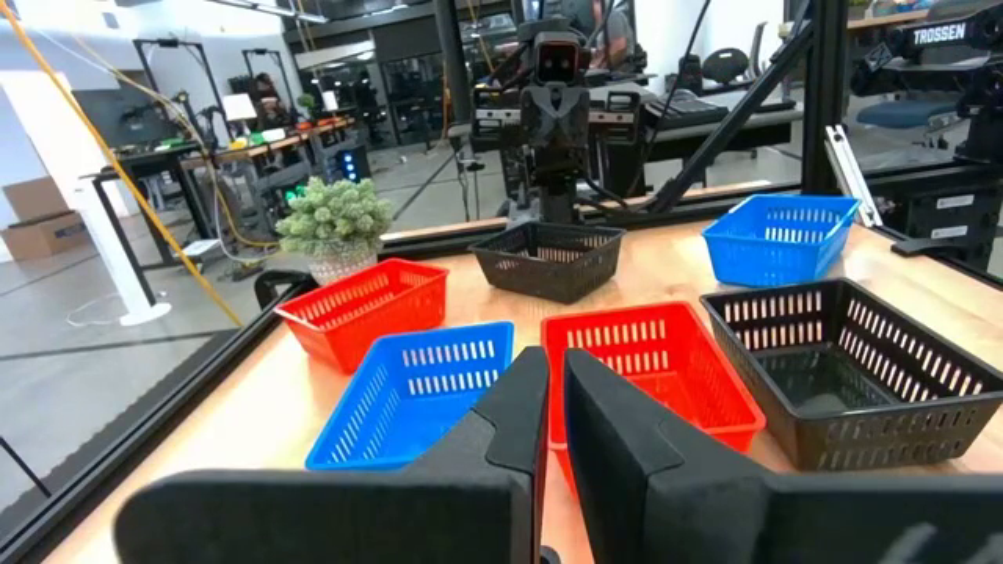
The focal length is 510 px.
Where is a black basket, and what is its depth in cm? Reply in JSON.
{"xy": [527, 259], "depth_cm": 55.6}
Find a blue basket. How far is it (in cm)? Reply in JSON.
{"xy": [427, 373], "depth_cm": 41.3}
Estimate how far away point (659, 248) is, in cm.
65.5
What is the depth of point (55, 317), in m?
3.540
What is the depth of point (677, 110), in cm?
111.4
